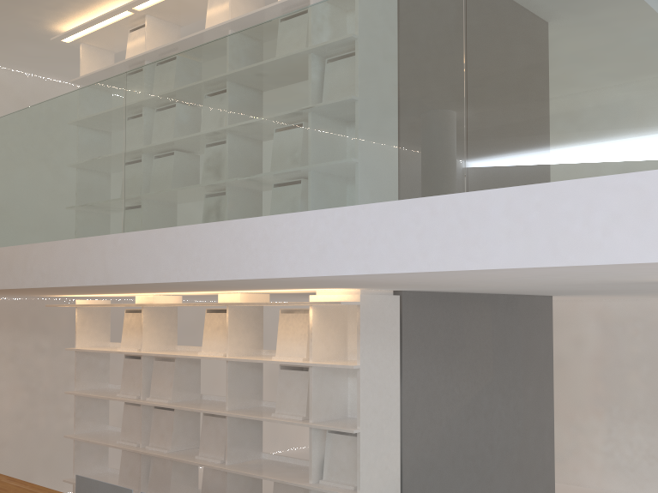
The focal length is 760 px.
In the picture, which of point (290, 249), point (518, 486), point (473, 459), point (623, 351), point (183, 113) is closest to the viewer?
point (290, 249)

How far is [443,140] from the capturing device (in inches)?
92.6

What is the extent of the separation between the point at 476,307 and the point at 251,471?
1.71 meters

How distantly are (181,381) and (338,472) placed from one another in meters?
1.53

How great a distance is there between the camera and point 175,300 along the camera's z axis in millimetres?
5383

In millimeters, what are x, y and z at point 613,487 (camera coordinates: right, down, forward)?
(2701, 2285, 7084)

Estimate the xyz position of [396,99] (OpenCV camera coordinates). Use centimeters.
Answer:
(22, -48, 249)

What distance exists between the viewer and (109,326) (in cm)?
606

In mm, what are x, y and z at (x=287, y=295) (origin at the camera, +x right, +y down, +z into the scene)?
(-298, 355, 5512)

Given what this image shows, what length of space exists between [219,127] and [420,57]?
3.24ft

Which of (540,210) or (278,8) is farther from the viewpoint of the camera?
(278,8)

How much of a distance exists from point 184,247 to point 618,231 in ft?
5.66

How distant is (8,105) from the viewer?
693cm

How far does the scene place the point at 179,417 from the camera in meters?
5.10

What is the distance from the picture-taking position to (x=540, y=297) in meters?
5.46

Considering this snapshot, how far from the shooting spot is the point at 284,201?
281 cm

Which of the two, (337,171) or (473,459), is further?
(473,459)

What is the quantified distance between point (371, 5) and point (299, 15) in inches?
13.4

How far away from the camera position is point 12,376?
679 cm

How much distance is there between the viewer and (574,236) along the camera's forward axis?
1934mm

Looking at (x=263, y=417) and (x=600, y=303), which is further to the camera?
(x=600, y=303)

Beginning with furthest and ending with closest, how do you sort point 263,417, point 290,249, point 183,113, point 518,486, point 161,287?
1. point 518,486
2. point 263,417
3. point 161,287
4. point 183,113
5. point 290,249

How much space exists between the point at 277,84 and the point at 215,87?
1.19ft
